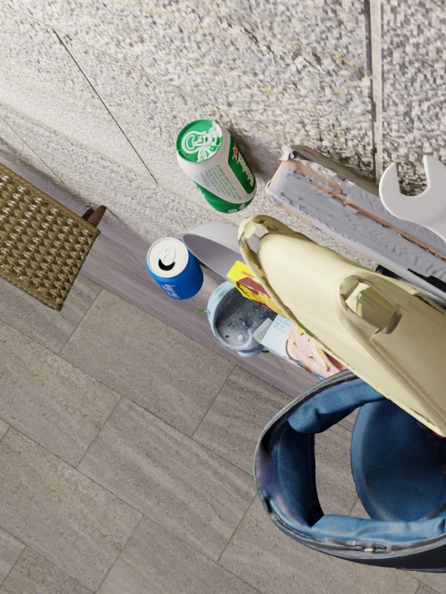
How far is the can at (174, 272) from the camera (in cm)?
131.2
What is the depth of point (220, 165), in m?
0.673
